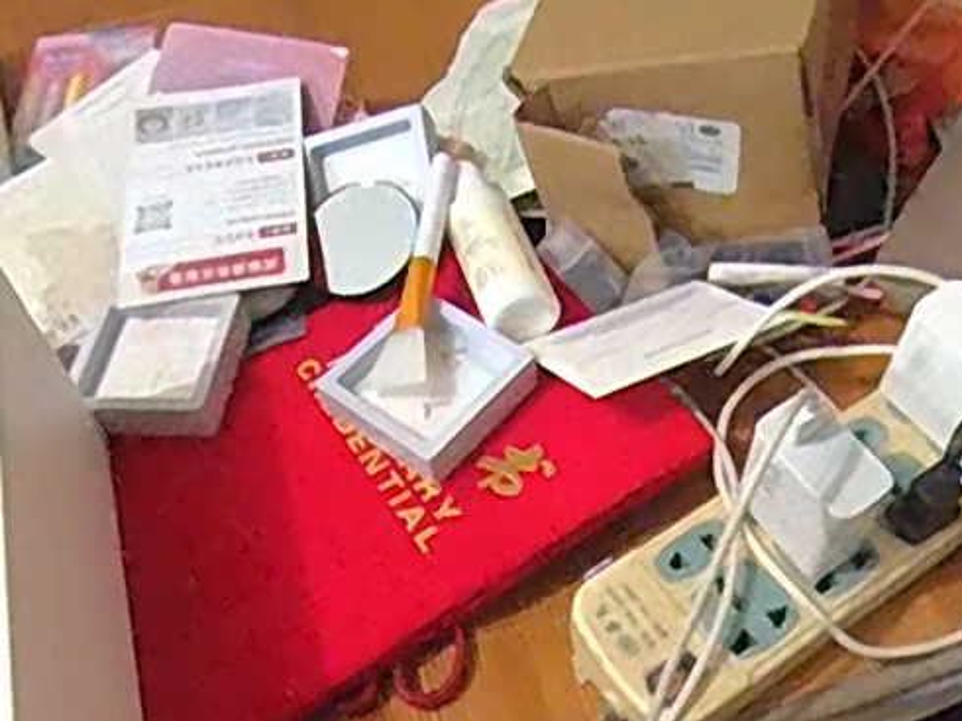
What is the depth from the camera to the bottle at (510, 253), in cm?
52.7
